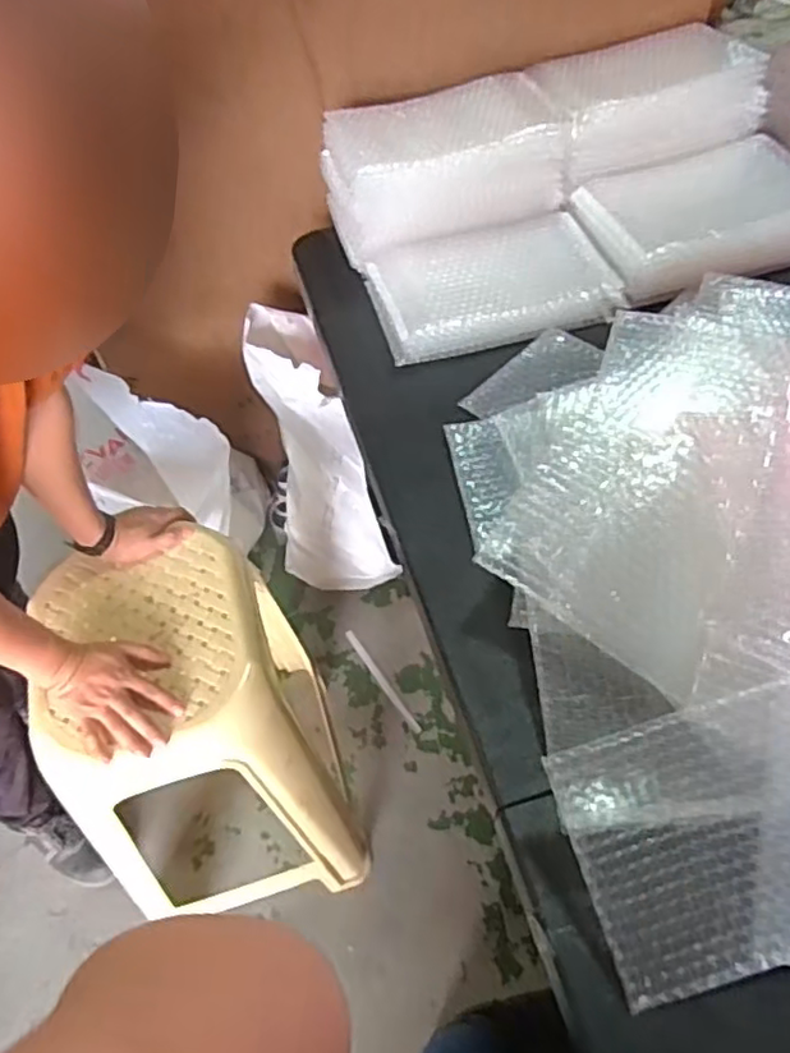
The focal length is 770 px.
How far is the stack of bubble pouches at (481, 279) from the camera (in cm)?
103.4
